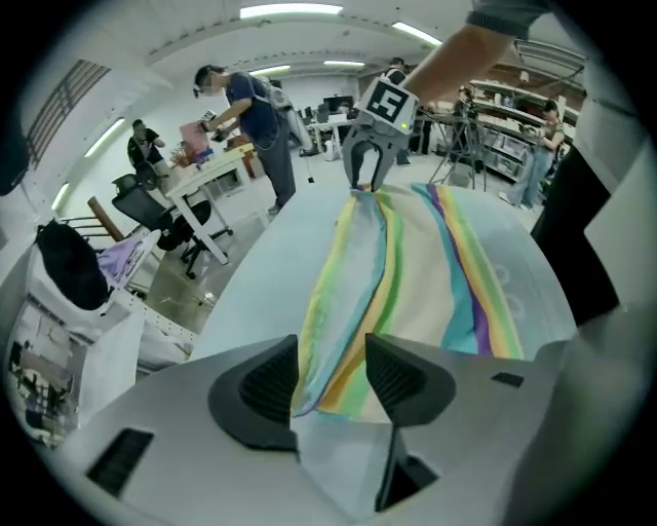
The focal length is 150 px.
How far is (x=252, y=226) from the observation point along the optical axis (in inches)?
62.47

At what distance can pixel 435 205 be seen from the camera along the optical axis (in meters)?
0.290

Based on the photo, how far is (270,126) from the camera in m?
0.981

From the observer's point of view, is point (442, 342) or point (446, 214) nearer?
point (442, 342)

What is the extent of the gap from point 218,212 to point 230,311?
1885 millimetres

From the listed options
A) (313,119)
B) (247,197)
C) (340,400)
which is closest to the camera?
(340,400)

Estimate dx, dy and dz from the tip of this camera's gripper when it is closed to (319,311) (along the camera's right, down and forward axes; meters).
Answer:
(-0.020, 0.007, 0.074)

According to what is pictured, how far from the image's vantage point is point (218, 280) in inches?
44.49

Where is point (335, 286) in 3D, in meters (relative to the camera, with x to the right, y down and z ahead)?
(0.008, 0.033, 0.208)

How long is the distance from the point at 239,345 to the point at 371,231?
0.267 m

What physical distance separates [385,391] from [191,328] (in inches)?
54.18

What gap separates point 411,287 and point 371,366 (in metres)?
0.135

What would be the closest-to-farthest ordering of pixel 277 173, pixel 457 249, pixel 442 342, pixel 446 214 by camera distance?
pixel 442 342 → pixel 457 249 → pixel 446 214 → pixel 277 173

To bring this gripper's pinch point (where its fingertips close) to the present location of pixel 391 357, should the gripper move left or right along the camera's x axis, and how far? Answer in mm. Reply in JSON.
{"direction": "right", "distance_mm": 22}

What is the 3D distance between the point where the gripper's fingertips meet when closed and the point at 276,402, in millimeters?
63

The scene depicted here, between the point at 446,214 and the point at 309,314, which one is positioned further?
the point at 446,214

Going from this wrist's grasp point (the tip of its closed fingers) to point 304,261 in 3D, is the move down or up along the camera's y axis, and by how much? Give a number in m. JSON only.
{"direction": "up", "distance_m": 0.055}

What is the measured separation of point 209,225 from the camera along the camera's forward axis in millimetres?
1791

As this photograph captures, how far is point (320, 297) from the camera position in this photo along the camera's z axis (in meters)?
0.198

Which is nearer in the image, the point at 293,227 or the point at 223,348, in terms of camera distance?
the point at 223,348

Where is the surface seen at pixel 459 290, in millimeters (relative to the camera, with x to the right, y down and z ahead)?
(175, 38, 170)

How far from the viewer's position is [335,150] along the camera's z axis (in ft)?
9.143

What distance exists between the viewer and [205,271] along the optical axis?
122.1 cm

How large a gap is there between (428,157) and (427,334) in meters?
4.033

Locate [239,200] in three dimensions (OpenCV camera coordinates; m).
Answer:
(-1.443, -0.990, 2.189)

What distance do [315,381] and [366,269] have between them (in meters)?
0.153

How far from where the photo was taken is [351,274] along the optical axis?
216 mm
